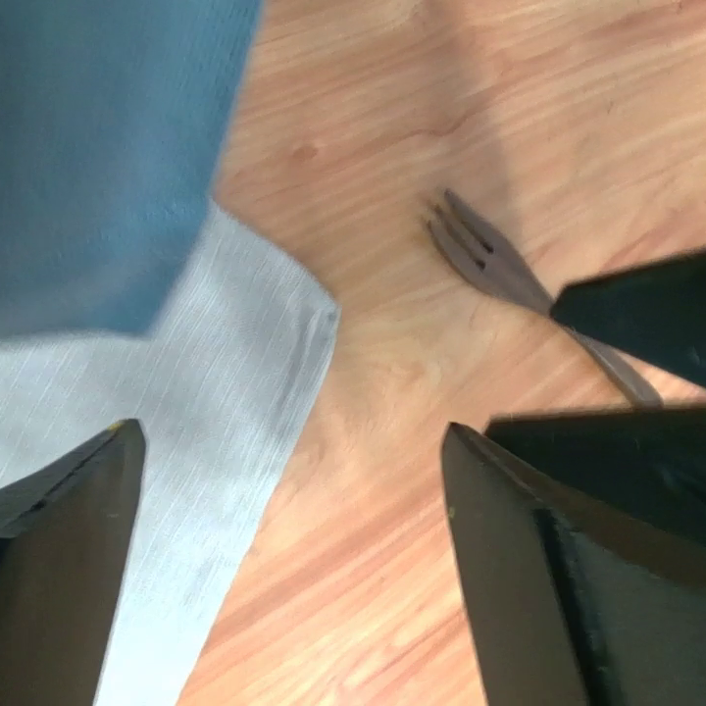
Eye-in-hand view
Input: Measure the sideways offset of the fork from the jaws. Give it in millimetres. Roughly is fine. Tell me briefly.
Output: From here, 71 millimeters to the right.
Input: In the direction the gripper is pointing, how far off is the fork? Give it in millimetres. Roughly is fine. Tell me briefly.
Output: Around 108 millimeters forward.
